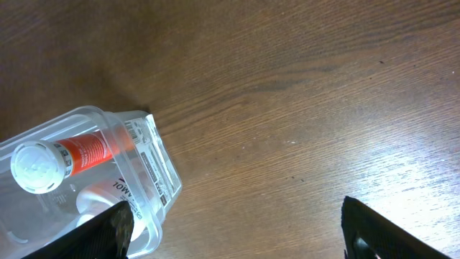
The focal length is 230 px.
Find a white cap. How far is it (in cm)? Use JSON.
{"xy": [37, 160], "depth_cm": 14.4}
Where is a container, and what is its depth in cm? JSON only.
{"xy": [40, 216], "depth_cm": 32.8}
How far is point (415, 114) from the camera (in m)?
0.238
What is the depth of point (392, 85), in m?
0.237
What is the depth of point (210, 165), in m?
0.279
